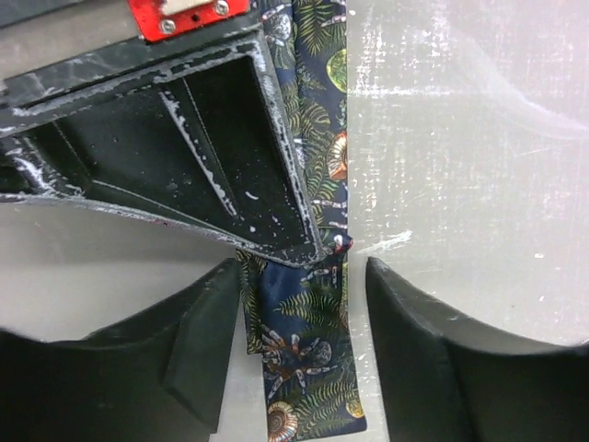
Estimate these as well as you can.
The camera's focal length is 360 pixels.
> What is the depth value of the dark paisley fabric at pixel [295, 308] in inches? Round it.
approximately 5 in
